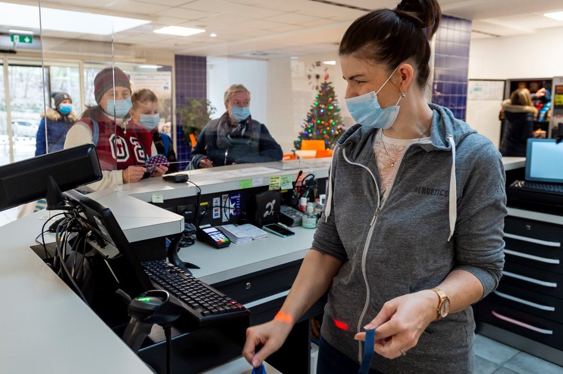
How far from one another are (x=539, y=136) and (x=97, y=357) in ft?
24.9

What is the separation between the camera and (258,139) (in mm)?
3392

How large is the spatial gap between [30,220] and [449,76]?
5728mm

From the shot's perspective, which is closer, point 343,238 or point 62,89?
point 343,238

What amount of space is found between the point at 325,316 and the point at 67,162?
31.4 inches

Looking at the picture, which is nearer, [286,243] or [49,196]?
[49,196]

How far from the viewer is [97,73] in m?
2.78

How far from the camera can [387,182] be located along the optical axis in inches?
45.0

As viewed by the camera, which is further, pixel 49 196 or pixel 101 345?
pixel 49 196

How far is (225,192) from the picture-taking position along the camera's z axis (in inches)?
94.9

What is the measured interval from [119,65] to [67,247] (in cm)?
128

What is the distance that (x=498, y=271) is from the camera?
103 centimetres

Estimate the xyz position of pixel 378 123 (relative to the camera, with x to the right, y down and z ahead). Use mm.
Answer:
(246, -161, 1187)

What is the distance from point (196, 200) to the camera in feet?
7.40

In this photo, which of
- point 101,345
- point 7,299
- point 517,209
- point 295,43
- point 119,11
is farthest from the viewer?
point 295,43

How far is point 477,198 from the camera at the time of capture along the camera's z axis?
101cm

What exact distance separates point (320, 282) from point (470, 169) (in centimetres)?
46

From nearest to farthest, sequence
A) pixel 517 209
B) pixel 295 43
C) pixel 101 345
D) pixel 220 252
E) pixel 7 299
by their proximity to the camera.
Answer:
pixel 101 345, pixel 7 299, pixel 220 252, pixel 517 209, pixel 295 43

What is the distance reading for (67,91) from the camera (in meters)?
6.85

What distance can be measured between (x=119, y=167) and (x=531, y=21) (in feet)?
23.3

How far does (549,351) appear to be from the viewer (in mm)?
2823

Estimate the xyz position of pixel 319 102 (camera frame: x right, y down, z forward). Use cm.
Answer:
(51, -113, 633)

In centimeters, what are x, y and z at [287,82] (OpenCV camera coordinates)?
(5, -96, 428)
